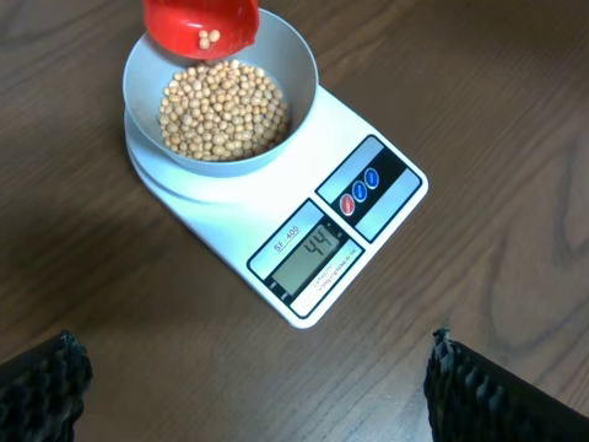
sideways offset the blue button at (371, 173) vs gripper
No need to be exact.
8 cm right
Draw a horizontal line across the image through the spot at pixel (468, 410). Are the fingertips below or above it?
above
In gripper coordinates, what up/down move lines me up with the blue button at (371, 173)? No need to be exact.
3 cm down
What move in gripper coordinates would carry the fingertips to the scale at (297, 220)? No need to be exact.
3 cm right / 5 cm down / 18 cm forward
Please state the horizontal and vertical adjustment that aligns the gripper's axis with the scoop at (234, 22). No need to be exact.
2 cm left / 7 cm up
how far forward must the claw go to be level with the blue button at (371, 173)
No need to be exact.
21 cm
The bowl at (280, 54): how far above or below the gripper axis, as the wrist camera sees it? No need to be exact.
5 cm up
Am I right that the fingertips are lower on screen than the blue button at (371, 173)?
yes
